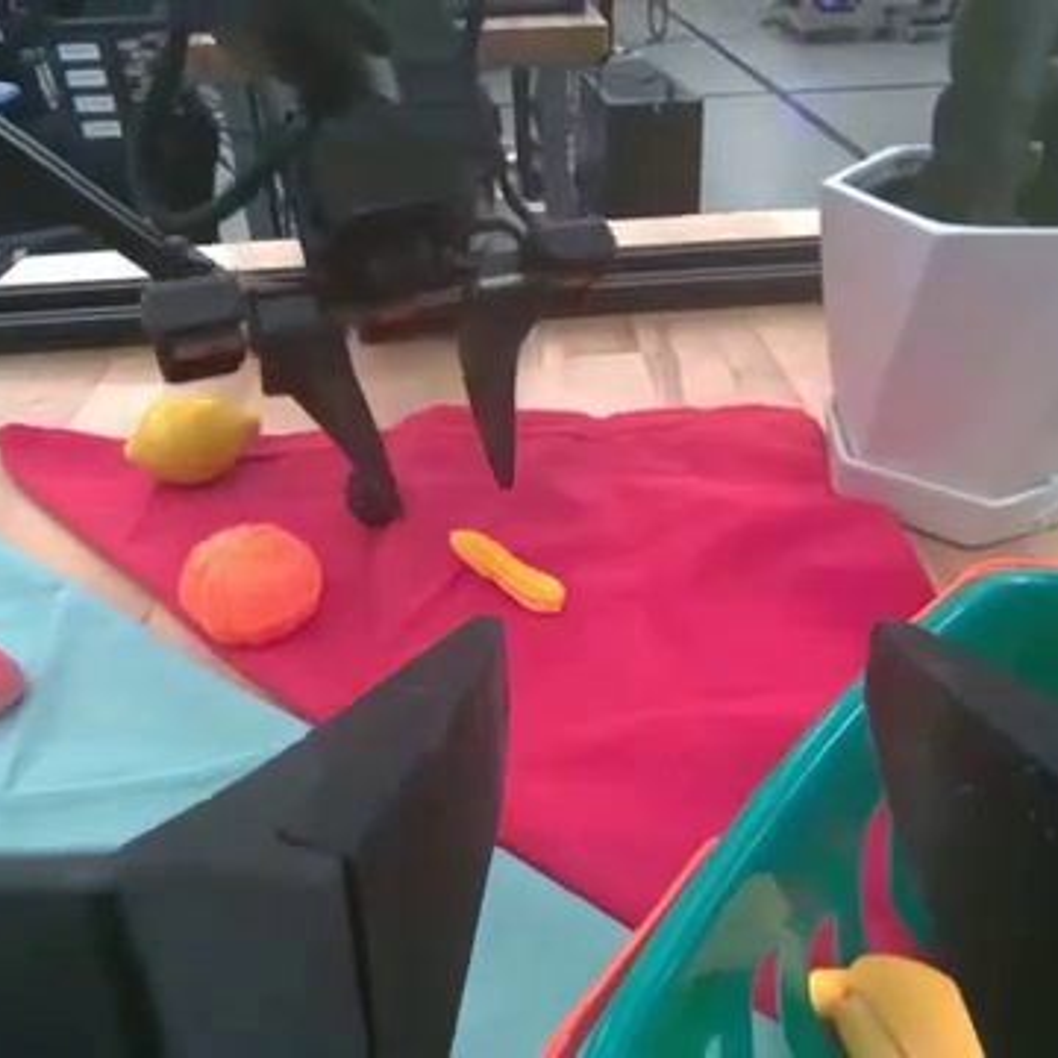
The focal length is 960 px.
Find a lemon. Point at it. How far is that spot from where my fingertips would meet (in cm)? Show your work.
Where the fingertips would meet: pixel (676, 685), depth: about 10.9 cm
Lemon: pixel (192, 436), depth: about 45.5 cm
Ahead = object depth - fingertip depth = 45.5 - 10.9 = 34.6 cm
Right of the fingertips: about -19.8 cm
Down from the fingertips: about -6.0 cm
Straight-line distance = sqrt(ahead^2 + right^2 + down^2) = sqrt(34.6^2 + (-19.8)^2 + (-6.0)^2) = 40.3 cm
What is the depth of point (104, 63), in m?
1.730
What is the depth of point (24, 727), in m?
0.340
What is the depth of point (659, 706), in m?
0.339
